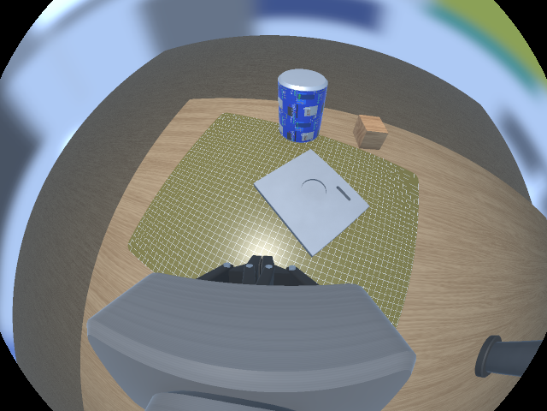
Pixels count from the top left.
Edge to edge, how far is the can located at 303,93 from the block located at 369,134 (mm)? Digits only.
69

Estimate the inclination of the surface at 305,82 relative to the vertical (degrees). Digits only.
89

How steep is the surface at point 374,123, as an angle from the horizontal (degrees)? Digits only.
0

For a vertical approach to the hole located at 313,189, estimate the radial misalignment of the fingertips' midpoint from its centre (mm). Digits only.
131

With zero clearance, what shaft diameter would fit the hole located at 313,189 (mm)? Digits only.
36

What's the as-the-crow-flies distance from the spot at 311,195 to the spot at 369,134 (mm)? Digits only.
151

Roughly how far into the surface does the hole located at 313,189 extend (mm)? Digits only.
3

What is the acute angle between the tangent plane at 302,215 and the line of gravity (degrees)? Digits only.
90

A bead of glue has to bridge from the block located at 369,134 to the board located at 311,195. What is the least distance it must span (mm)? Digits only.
83

